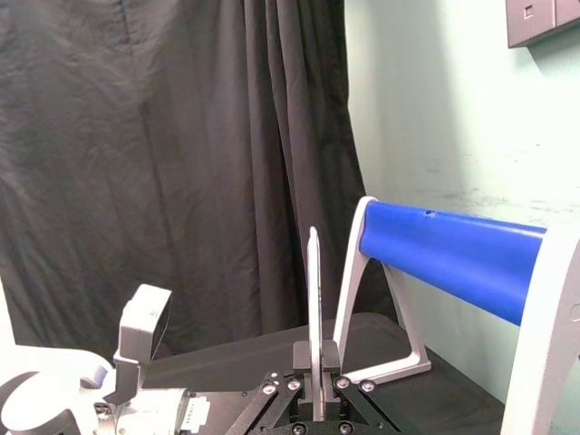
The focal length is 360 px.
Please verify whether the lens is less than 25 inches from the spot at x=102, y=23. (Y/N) N
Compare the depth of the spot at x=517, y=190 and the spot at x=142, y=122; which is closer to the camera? the spot at x=517, y=190
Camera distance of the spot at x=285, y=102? 36.4 inches
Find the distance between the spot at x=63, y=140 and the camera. 46.5 inches
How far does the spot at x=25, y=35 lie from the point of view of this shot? 45.1 inches
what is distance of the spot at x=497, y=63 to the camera 27.3 inches
